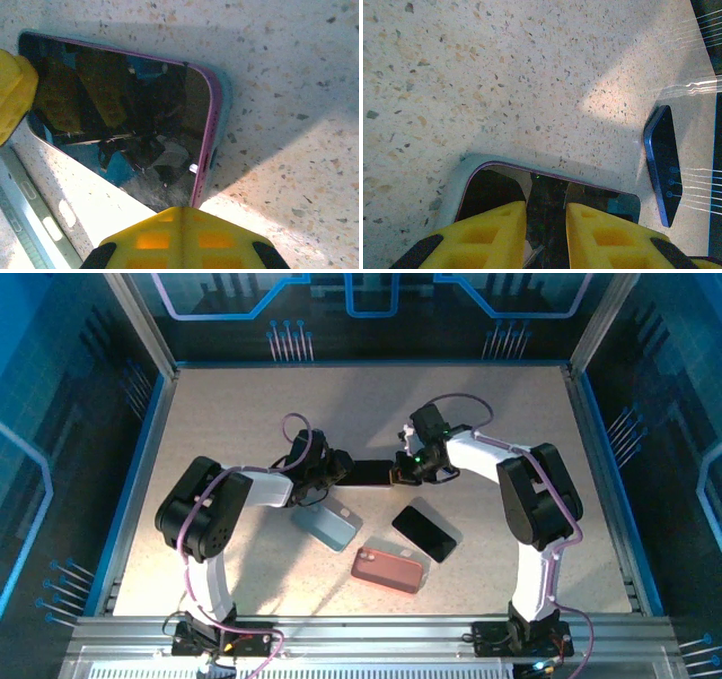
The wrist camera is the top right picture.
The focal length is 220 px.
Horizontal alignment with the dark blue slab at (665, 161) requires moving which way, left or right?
right
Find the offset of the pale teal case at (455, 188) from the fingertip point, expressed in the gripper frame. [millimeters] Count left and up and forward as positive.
[35, 16, -2]
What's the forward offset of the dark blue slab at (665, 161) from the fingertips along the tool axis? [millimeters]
146
